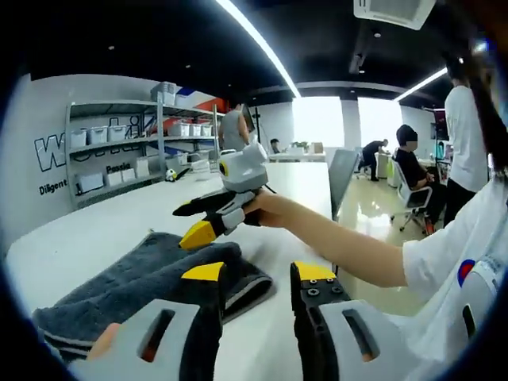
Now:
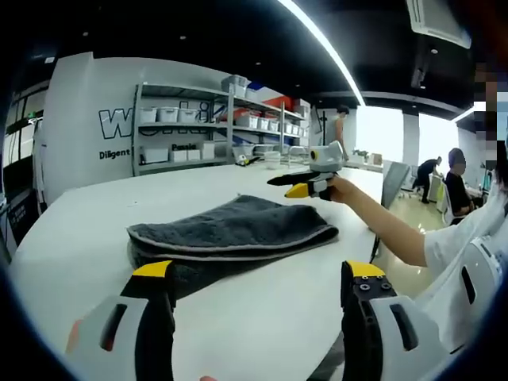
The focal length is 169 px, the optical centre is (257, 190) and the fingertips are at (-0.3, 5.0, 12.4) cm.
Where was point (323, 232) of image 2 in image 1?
[249, 292]
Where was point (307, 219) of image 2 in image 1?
[227, 271]
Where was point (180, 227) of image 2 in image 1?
[69, 310]
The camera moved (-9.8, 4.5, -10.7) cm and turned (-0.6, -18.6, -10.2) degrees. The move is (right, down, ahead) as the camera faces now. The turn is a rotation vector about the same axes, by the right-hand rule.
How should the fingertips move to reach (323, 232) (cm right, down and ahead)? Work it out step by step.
Same point in image 1: (249, 292)
Lens distortion: large, but it has little effect on this depth
Without the rotation = (249, 292) rotated by (0.6, 18.6, 10.2) degrees = (286, 294)
Shift in y = 294 - 232 = 62 px
Pixels from centre = 294 - 190 = 104 px
Depth = (focal length * move down - pixels from centre * move ahead) / shift = (169 * 4.5 - 104 * (-10.7)) / 62 = (760.5 - (-1112.8)) / 62 = 1873.3 / 62 = 30.2 cm
Right of the camera ≈ 12.8 cm
Down from the camera ≈ 8.2 cm
From the fingertips = (right, down, depth) - fingertips = (12.8, 8.2, 30.2) - (-0.3, 5.0, 12.4) = (13.1, 3.2, 17.8) cm
Between the fingers? no
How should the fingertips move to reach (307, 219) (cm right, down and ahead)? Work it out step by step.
Same point in image 1: (227, 271)
Lens distortion: small
Without the rotation = (227, 271) rotated by (0.6, 18.6, 10.2) degrees = (269, 266)
Shift in y = 266 - 219 = 47 px
Pixels from centre = 266 - 190 = 76 px
Depth = (focal length * move down - pixels from centre * move ahead) / shift = (169 * 4.5 - 76 * (-10.7)) / 47 = (760.5 - (-813.2)) / 47 = 1573.7 / 47 = 33.5 cm
Right of the camera ≈ 10.4 cm
Down from the camera ≈ 6.0 cm
From the fingertips = (right, down, depth) - fingertips = (10.4, 6.0, 33.5) - (-0.3, 5.0, 12.4) = (10.7, 1.0, 21.1) cm
Between the fingers? no
